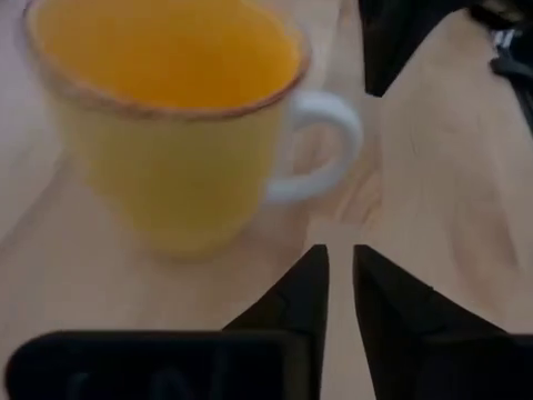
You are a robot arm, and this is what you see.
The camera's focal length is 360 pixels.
The white handle seen at (328, 146) lies ahead of the gripper tips, along the gripper axis, by 16 centimetres.
